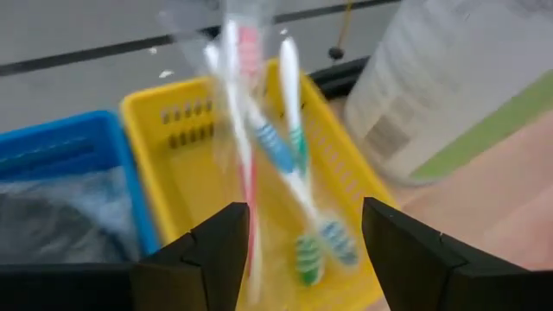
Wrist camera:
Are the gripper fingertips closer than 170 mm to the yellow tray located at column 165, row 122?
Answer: yep
